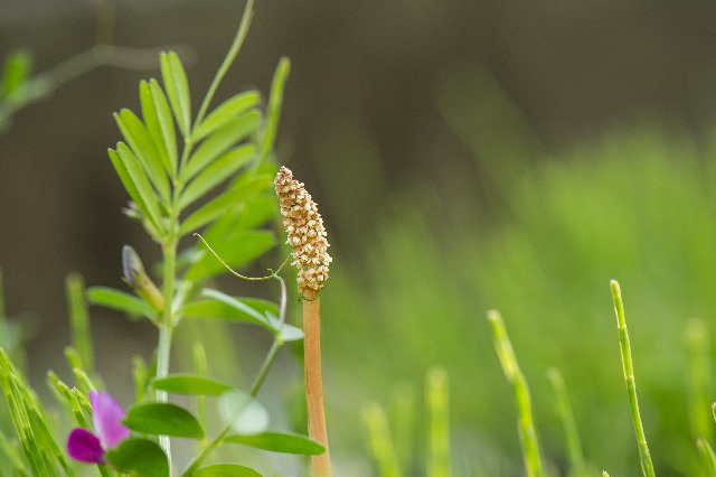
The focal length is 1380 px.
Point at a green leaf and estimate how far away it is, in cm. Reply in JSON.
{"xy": [242, 314], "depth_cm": 33.1}
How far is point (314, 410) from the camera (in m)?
0.292
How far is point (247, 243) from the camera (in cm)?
38.7
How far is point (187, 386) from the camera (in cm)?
29.4
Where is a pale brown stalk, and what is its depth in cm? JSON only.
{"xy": [314, 383], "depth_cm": 28.9}
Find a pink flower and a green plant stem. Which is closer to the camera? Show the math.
Pink flower: pixel (102, 428), depth ≈ 29.7 cm
Green plant stem: pixel (167, 327), depth ≈ 33.5 cm
Comparison: 29.7 < 33.5
Closer: pink flower
